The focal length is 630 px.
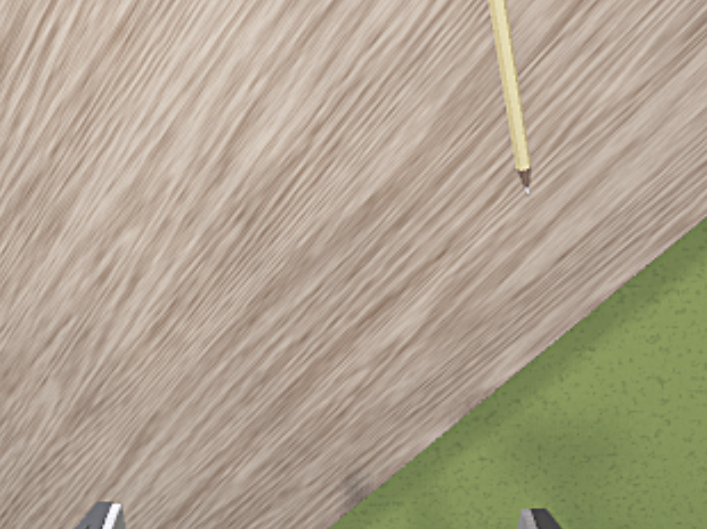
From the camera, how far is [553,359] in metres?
1.113

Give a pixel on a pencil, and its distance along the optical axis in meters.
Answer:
(505, 51), 0.283 meters

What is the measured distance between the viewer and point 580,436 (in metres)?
1.195

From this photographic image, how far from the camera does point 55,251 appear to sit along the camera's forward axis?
0.333 metres

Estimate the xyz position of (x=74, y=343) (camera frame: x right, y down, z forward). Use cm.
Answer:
(-16.4, 4.6, 36.0)

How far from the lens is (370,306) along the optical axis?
13.79 inches

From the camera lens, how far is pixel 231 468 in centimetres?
40.6

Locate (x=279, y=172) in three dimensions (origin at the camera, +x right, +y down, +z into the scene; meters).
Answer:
(-0.037, -0.046, 0.314)

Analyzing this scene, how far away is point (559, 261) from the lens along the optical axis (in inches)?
13.32

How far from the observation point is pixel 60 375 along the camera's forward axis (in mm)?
370

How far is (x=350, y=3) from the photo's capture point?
0.280 m
